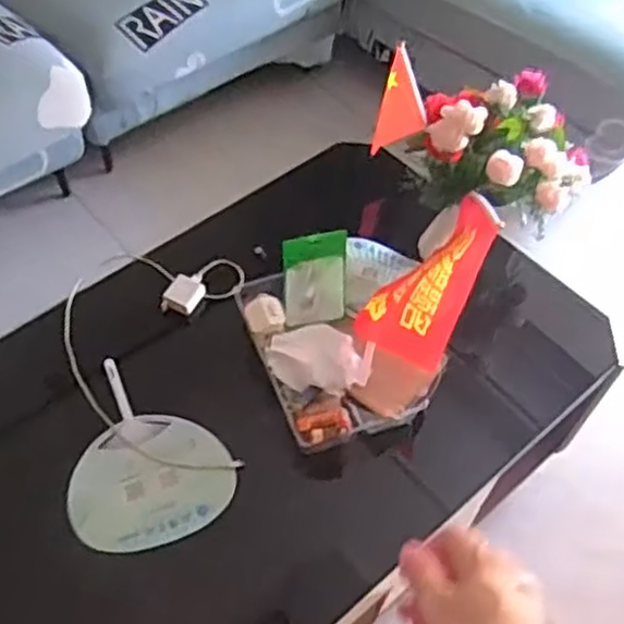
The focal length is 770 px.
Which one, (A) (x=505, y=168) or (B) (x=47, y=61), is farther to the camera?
(B) (x=47, y=61)

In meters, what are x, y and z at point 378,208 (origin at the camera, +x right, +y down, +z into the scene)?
(0.138, -0.214, 1.614)

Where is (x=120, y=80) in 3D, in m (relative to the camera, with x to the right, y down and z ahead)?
(-0.426, -0.515, 1.735)

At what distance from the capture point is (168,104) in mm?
1902

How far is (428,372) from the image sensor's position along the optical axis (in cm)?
115.7

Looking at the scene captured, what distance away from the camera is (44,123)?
5.487 feet

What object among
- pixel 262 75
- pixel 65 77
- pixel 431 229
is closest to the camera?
pixel 431 229

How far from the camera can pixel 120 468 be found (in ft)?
3.636

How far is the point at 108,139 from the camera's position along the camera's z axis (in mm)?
1887

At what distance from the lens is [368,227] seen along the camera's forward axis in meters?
1.628

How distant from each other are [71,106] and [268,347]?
83.4 centimetres

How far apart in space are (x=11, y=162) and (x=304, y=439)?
1.070m

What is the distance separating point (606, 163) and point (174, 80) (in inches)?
39.88

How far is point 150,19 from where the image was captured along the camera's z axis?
1702 mm

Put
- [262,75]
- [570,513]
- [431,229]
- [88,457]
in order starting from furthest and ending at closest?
[262,75]
[570,513]
[431,229]
[88,457]

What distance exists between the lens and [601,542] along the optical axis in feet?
6.023

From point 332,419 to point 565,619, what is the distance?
39.20 inches

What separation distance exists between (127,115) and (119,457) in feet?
3.200

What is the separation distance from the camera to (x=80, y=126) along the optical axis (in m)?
1.729

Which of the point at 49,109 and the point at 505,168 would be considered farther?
the point at 49,109

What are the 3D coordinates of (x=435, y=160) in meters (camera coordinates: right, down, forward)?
(0.192, -0.236, 1.219)

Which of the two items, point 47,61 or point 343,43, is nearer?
point 47,61

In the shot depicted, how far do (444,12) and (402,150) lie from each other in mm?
827
